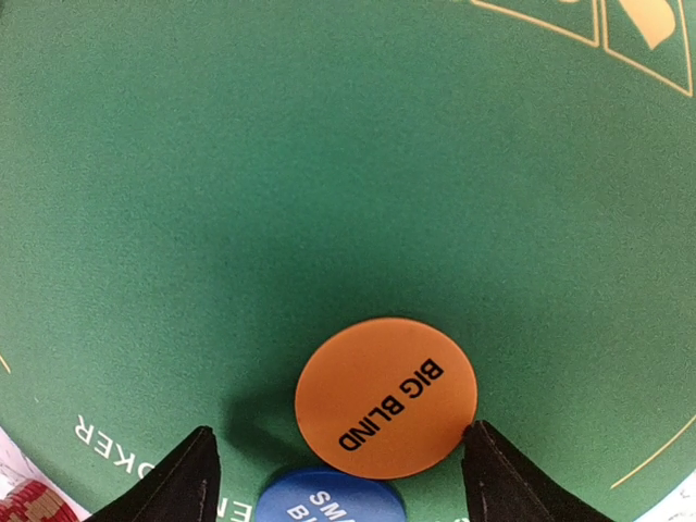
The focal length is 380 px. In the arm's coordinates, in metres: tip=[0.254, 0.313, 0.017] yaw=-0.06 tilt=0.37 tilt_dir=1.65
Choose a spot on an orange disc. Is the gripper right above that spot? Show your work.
Orange disc: at (387, 394)
Going straight down, the gripper lands at: (343, 448)
Gap right in the image ≈ 0.011 m
Gap up in the image ≈ 0.018 m
Image right, in the arm's axes = (cos(yaw), sin(yaw)) = (cos(-0.06), sin(-0.06)) = (0.998, -0.060)
Image up, in the arm's axes = (-sin(yaw), cos(yaw)) = (0.060, 0.998)
Move = gap right · image right + gap up · image up = 0.011 · (0.998, -0.060) + 0.018 · (0.060, 0.998) = (0.012, 0.017) m
New position = tip + move = (0.254, 0.313) + (0.012, 0.017) = (0.266, 0.330) m
Length of the move = √(0.012² + 0.017²) = 0.021 m
Lined up (within 0.02 m)? 0.021 ≥ 0.02, so no
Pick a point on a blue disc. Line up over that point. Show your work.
Blue disc: at (315, 494)
Going straight down, the gripper lands at: (343, 448)
Gap right in the image ≈ -0.009 m
Gap up in the image ≈ -0.019 m
Image right, in the arm's axes = (cos(yaw), sin(yaw)) = (cos(-0.06), sin(-0.06)) = (0.998, -0.060)
Image up, in the arm's axes = (-sin(yaw), cos(yaw)) = (0.060, 0.998)
Move = gap right · image right + gap up · image up = -0.009 · (0.998, -0.060) + (-0.019) · (0.060, 0.998) = (-0.010, -0.018) m
New position = tip + move = (0.254, 0.313) + (-0.010, -0.018) = (0.244, 0.295) m
Length of the move = √((-0.010)² + (-0.018)²) = 0.021 m
Lined up to begin with (within 0.02 m)? 0.021 ≥ 0.02, so no
